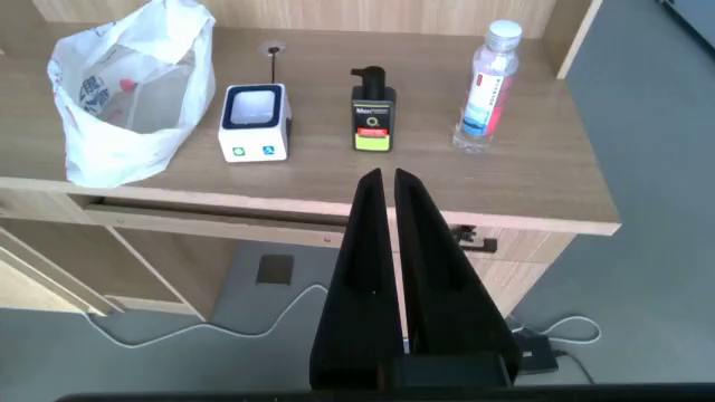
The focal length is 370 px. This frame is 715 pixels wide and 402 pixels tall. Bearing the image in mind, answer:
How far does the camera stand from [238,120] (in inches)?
21.69

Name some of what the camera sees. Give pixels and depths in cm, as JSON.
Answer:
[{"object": "pump bottle", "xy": [372, 109], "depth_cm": 51.9}]

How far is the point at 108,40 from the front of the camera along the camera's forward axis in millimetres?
594

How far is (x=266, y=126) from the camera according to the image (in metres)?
0.531

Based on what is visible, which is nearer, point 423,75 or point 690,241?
point 423,75

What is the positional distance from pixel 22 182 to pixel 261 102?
0.380 meters

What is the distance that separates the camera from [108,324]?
1177 mm

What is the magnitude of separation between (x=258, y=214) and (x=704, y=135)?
196.0 centimetres

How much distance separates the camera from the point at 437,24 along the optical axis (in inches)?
27.46

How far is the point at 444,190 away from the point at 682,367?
1.138 meters

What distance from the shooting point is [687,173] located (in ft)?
4.814

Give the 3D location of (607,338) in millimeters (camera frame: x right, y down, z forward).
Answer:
(791, 444, 1139)

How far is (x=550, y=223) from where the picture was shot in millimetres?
515

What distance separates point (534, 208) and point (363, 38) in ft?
1.535

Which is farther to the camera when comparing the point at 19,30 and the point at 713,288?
the point at 713,288

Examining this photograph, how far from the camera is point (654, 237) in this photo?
1.323 m

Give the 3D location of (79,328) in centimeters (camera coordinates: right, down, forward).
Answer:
(-89.6, 42.3, 116.6)

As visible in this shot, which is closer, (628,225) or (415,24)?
(415,24)
